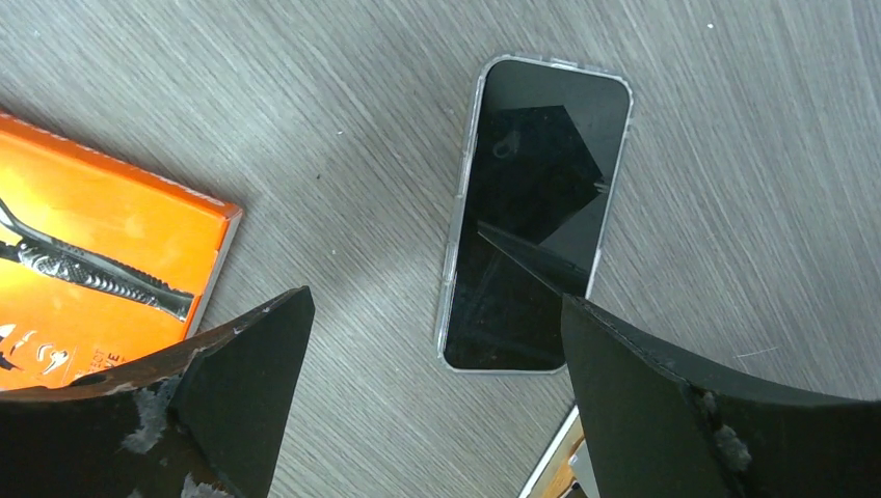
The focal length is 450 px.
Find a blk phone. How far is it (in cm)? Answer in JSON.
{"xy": [552, 106], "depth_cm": 19.6}
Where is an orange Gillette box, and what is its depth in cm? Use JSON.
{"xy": [114, 238], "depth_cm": 16.8}
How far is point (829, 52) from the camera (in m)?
0.223
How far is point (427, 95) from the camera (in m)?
0.194
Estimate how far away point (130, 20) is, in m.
0.166
